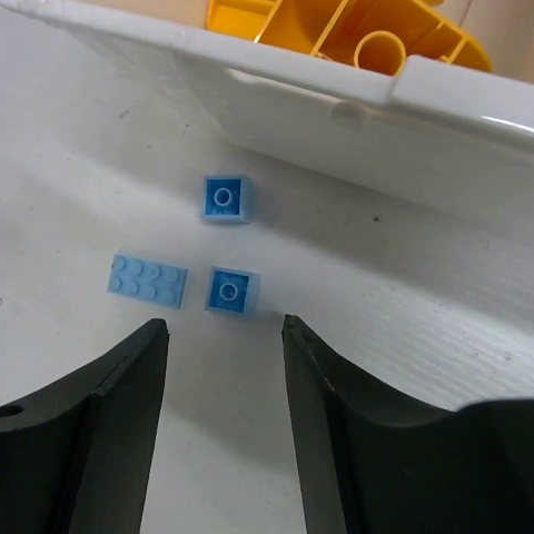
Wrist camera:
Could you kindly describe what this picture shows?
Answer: Three light blue toy bricks lie on a whitish surface between a black two-fingered gripper and a white container holding yellow plastic pieces.
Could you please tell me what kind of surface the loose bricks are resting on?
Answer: They are resting on a plain whitish surface with a few small specks and marks.
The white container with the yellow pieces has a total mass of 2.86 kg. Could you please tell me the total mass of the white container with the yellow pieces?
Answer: 2.86 kg
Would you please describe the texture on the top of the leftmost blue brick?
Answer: Rows of raised round studs
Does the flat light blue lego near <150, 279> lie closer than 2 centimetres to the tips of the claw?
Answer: no
